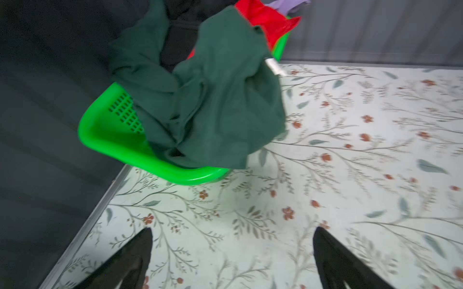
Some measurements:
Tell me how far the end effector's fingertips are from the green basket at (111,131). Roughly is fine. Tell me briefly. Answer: Measured at the fingertips, my distance to the green basket at (111,131) is 0.28 m.
